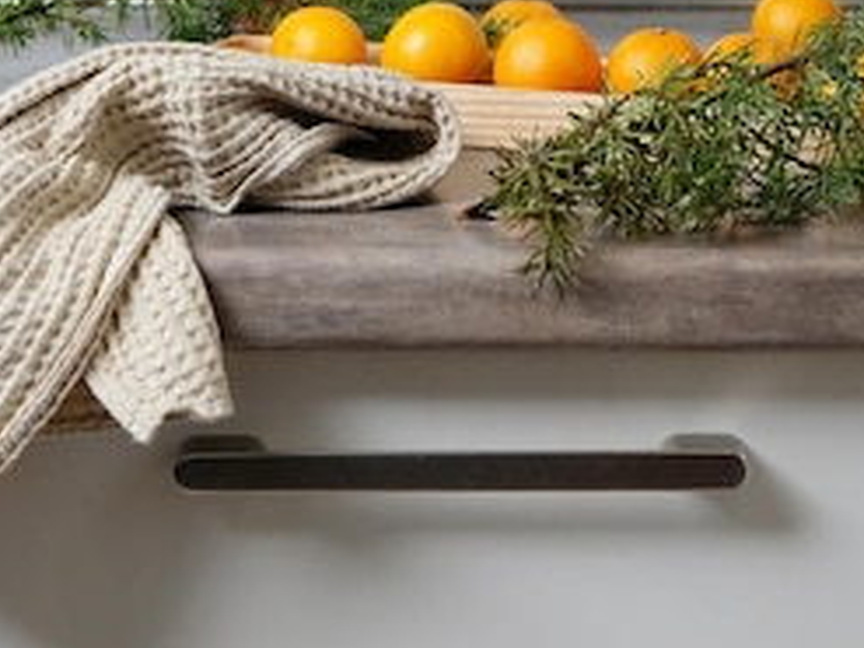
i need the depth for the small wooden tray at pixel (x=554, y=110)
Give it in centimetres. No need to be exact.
163 centimetres

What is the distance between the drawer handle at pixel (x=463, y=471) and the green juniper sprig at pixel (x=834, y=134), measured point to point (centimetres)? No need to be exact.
19 centimetres

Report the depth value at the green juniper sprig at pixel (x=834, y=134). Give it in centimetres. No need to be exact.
154 centimetres

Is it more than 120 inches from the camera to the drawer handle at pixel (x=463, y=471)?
No

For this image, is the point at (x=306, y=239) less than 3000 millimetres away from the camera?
Yes

